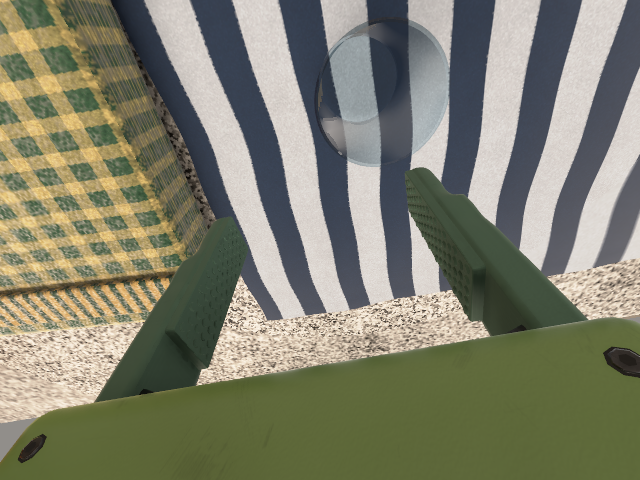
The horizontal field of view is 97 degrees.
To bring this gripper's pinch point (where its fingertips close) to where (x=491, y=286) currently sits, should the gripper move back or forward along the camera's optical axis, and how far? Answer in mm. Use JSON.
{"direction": "back", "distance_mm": 73}

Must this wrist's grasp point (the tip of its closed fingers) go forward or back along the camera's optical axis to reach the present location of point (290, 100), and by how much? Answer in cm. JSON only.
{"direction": "forward", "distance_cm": 20.9}

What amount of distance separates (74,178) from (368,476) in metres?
0.392

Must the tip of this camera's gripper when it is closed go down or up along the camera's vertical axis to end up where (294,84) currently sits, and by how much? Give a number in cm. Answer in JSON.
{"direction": "up", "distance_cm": 17.4}

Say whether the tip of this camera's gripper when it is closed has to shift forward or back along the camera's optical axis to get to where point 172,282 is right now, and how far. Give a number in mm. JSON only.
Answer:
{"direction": "back", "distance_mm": 39}

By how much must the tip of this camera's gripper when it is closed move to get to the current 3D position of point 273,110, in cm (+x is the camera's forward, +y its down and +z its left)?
(21.5, -14.9, 5.9)

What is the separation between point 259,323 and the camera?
1.949 ft

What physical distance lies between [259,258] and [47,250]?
27.5 centimetres

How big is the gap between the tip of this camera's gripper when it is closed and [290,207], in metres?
0.300

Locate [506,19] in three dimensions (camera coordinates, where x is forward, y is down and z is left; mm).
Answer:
(311, -242, -204)

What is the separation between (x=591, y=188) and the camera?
0.427m

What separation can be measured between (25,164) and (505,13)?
1.753 ft

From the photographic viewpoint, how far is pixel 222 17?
0.308 meters

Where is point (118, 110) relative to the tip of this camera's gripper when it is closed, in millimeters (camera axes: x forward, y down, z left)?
(136, -113, 200)

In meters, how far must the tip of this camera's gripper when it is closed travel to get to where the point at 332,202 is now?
0.294

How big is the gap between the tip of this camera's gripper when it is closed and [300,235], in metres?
0.326

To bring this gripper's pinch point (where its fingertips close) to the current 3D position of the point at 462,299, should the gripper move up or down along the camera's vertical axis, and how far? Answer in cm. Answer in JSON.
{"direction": "down", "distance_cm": 3.3}

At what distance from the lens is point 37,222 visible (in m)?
0.335

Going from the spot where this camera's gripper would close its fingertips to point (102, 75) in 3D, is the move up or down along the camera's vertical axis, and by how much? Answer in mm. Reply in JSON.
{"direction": "up", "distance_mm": 139}

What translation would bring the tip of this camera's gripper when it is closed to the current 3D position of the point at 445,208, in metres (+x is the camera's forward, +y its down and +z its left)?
(-0.049, 0.004, -0.043)
